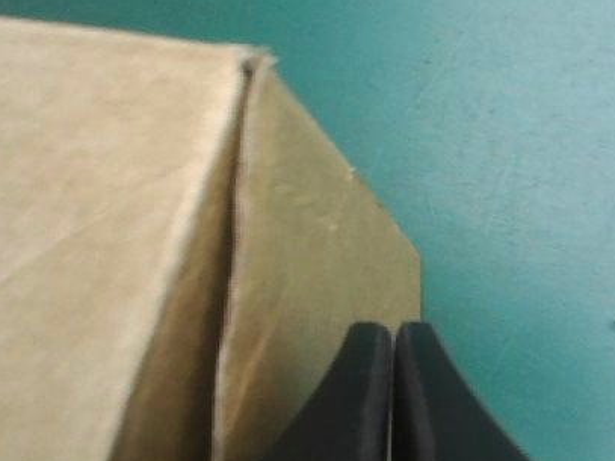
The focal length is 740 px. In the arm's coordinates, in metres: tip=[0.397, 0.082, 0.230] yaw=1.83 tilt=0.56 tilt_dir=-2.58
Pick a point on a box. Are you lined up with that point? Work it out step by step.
Box: at (144, 248)
Where the gripper would land: (460, 340)
Offset right in the picture ≈ -0.025 m
Offset up in the picture ≈ 0.017 m
Picture right, in the arm's axes = (cos(yaw), sin(yaw)) = (cos(1.83), sin(1.83)) = (-0.256, 0.967)
Picture up, in the arm's axes = (-sin(yaw), cos(yaw)) = (-0.967, -0.256)
Move = offset right × picture right + offset up × picture up = -0.025 × (-0.256, 0.967) + 0.017 × (-0.967, -0.256) = (-0.010, -0.029) m
Goal = tip + move = (0.397, 0.082) + (-0.010, -0.029) = (0.387, 0.053) m
Distance to move = √((-0.010)² + (-0.029)²) = 0.031 m
Lined up (within 0.02 m)? 0.031 ≥ 0.02, so no
